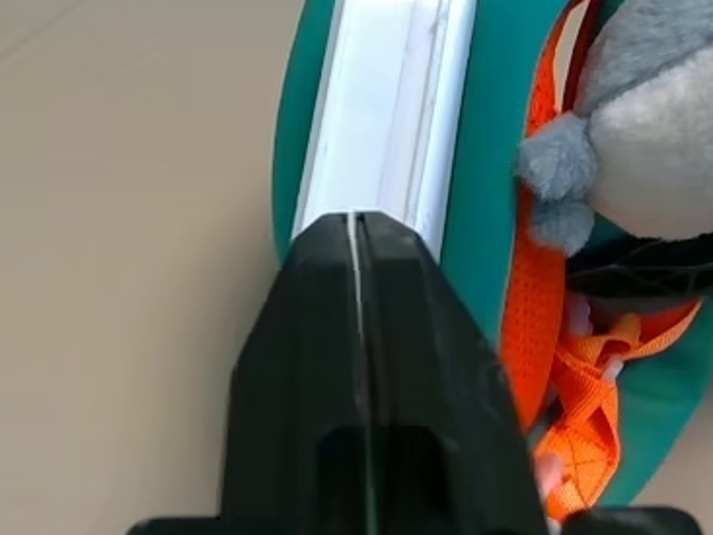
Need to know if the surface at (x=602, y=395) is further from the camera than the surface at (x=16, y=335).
No.
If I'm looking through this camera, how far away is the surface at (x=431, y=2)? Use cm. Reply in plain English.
The surface at (x=431, y=2) sits 16 centimeters from the camera.
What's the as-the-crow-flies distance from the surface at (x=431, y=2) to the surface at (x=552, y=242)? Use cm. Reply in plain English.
The segment joining the surface at (x=431, y=2) and the surface at (x=552, y=242) has a length of 7 centimeters.
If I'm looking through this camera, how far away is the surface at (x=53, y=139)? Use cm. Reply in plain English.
The camera's distance to the surface at (x=53, y=139) comes out to 46 centimeters.
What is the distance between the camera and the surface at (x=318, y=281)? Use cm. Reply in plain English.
Looking through the camera, the surface at (x=318, y=281) is about 9 centimeters away.
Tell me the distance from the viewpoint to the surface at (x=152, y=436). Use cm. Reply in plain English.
From the viewpoint of this photo, the surface at (x=152, y=436) is 31 centimeters away.
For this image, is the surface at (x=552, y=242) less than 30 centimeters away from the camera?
Yes.
